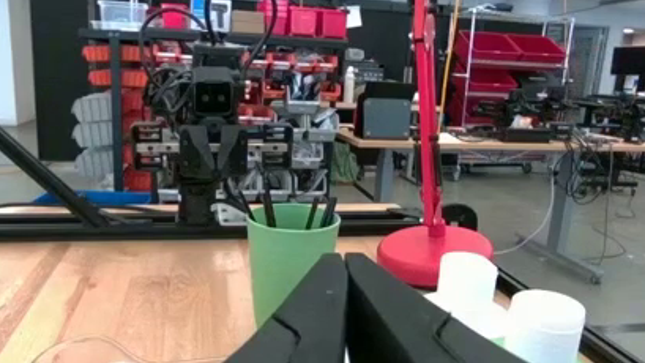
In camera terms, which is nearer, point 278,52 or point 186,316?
point 186,316

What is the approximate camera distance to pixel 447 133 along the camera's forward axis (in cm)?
256.7

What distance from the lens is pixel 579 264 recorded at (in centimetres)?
283.8

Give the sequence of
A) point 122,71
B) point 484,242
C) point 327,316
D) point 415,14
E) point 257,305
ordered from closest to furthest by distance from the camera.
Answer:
point 327,316, point 257,305, point 415,14, point 484,242, point 122,71

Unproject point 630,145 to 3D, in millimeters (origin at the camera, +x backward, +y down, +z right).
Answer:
(-2714, -181, 1570)

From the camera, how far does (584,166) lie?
3.133 metres

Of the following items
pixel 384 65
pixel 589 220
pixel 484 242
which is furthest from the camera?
pixel 384 65

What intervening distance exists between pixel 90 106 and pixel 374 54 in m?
2.998

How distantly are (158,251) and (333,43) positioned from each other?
5.658ft

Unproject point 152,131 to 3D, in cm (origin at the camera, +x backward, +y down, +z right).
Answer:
(-58.0, -5.7, -19.7)

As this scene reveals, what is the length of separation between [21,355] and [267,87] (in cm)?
193.6

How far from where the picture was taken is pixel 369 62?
4674 mm

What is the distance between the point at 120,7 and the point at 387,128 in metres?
1.512

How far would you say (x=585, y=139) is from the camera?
271.4 cm

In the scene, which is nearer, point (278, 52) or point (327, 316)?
point (327, 316)

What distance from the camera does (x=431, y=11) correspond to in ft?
1.941

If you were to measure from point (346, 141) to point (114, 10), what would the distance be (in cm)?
137.2

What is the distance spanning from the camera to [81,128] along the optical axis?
249.7 cm

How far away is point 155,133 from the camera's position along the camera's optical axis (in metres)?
0.581

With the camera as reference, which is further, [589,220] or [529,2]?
[529,2]

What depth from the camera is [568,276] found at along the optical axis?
111.72 inches

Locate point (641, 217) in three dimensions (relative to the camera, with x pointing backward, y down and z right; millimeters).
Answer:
(-4032, 271, 2417)

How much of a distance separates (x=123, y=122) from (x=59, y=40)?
4.539ft
